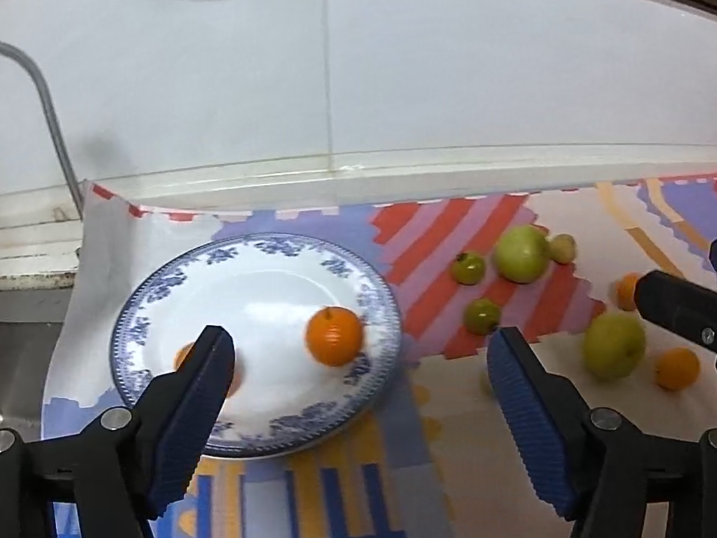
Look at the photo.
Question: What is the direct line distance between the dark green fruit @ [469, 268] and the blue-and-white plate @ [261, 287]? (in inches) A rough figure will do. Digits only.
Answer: 7

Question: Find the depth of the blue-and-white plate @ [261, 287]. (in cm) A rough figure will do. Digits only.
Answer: 35

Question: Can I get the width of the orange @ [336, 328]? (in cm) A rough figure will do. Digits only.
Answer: 4

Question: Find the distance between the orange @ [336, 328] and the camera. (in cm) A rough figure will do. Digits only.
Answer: 28

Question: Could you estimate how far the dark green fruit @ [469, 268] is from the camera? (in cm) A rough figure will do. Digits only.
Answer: 35

